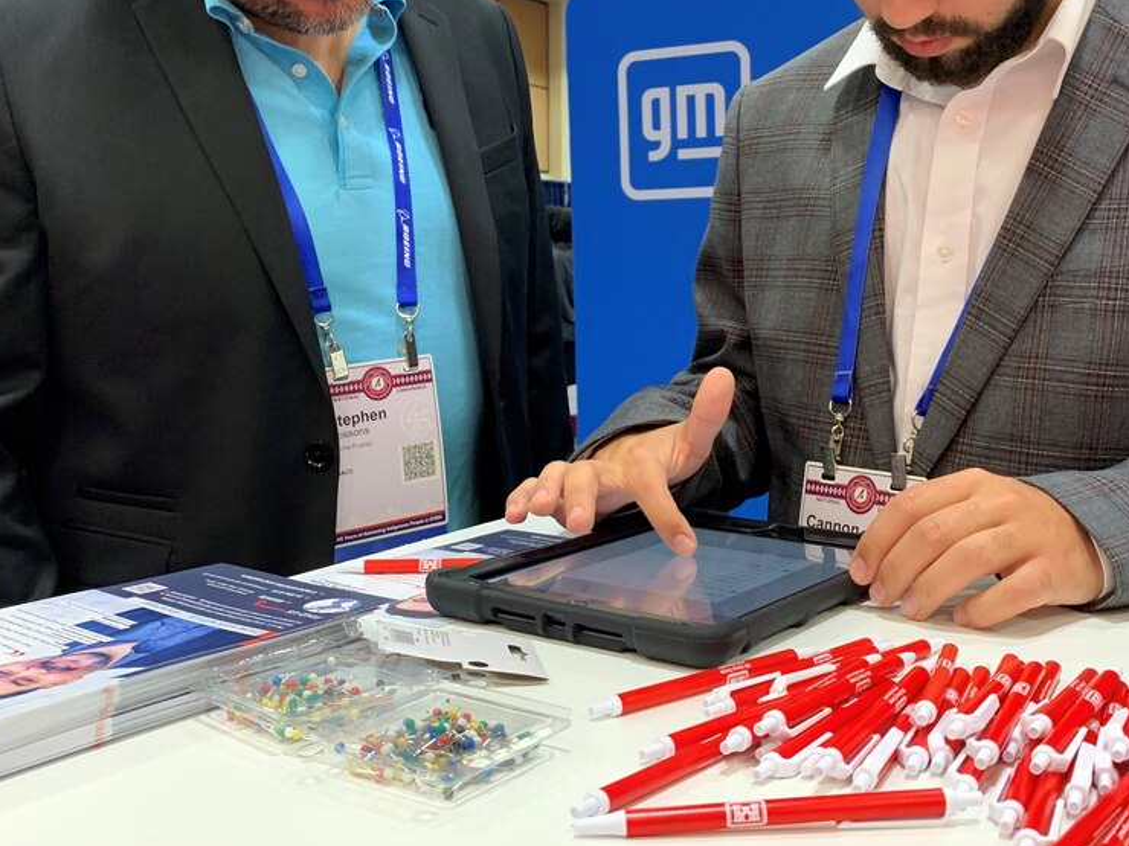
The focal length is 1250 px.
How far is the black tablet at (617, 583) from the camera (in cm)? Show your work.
Opposite edges: (423, 585), (863, 596)
Physical size parallel to the image plane ≈ 32.6 cm
Apparent size = √((863 - 423)² + (596 - 585)²) = 440 px
Depth = focal length × physical size / apparent size = 1250 × 32.6 / 440 = 92.6 cm
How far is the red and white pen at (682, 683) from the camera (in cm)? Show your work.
Opposite edges: (591, 713), (800, 656)
Physical size parallel to the image plane ≈ 13.5 cm
Apparent size = √((800 - 591)² + (713 - 656)²) = 217 px
Depth = focal length × physical size / apparent size = 1250 × 13.5 / 217 = 77.8 cm
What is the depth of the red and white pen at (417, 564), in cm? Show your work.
Opposite edges: (361, 564), (488, 557)
Physical size parallel to the image plane ≈ 11.4 cm
Apparent size = √((488 - 361)² + (564 - 557)²) = 127 px
Depth = focal length × physical size / apparent size = 1250 × 11.4 / 127 = 112.2 cm
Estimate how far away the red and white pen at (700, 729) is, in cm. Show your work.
Opposite edges: (640, 757), (769, 687)
Physical size parallel to the image plane ≈ 8.1 cm
Apparent size = √((769 - 640)² + (757 - 687)²) = 147 px
Depth = focal length × physical size / apparent size = 1250 × 8.1 / 147 = 68.9 cm
